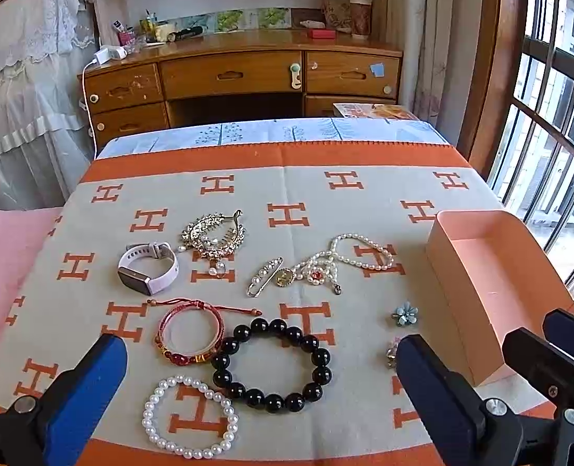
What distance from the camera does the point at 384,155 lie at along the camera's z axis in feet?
1.612

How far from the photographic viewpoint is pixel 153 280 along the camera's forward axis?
0.938ft

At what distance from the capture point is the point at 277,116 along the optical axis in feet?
3.692

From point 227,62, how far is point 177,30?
58.7 cm

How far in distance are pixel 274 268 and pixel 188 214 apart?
5.50 inches

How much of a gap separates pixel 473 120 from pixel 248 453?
3.306 feet

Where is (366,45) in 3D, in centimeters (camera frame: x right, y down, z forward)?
(29.1, -65.3, 95.9)

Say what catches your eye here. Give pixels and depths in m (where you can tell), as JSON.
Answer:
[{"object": "black bead bracelet", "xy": [272, 366]}, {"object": "gold ornament", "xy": [214, 235], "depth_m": 0.358}, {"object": "red cord bracelet", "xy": [188, 332]}, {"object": "wooden desk", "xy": [244, 85], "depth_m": 1.016}, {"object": "pin", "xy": [264, 276], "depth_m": 0.314}, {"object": "white pearl bracelet", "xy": [190, 417]}]

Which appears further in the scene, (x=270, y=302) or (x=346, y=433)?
(x=270, y=302)

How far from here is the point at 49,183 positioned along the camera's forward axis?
1.106m

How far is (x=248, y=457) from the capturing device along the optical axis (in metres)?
0.189

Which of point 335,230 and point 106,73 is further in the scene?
point 106,73

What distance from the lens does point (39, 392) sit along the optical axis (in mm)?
205

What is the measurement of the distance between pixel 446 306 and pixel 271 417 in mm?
195

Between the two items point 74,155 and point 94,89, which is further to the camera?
point 74,155

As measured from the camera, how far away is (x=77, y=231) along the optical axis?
367mm

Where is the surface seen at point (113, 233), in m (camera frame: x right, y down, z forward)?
(-0.218, -0.002, 0.363)

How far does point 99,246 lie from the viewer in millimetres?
346
